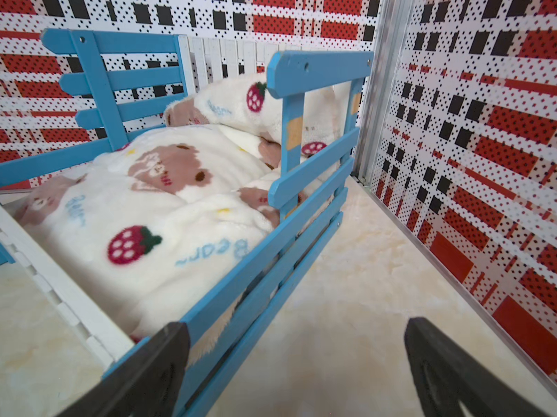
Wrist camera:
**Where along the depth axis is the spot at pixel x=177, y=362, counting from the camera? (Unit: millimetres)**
97 mm

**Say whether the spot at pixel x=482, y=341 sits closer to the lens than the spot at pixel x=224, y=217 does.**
no

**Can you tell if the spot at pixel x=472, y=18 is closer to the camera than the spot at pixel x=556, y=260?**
no

